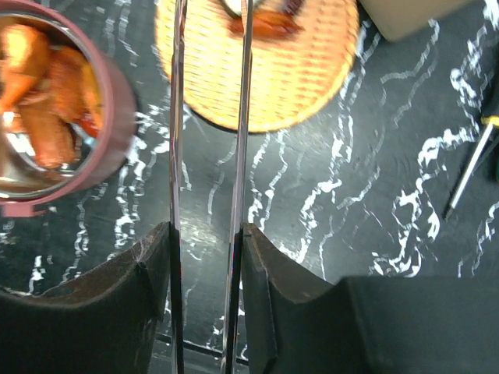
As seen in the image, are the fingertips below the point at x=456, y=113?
yes
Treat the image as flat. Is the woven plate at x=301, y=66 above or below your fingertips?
above
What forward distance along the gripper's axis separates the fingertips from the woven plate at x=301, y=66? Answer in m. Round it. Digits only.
0.20
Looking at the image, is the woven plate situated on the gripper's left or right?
right
